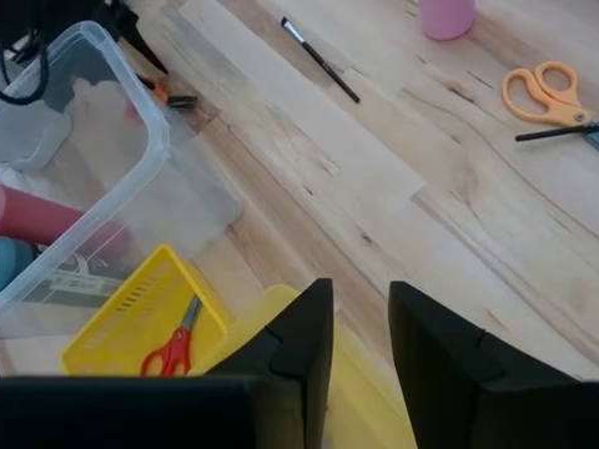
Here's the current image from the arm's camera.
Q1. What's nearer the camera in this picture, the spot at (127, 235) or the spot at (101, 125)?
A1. the spot at (127, 235)

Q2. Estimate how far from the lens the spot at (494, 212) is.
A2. 32.4 centimeters

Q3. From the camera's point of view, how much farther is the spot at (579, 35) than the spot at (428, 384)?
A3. 26.0 centimeters

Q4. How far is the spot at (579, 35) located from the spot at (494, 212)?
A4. 17.4 centimeters

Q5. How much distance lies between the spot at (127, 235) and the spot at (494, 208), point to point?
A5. 30.6 centimeters

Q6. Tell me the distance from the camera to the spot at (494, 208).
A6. 32.4 centimeters

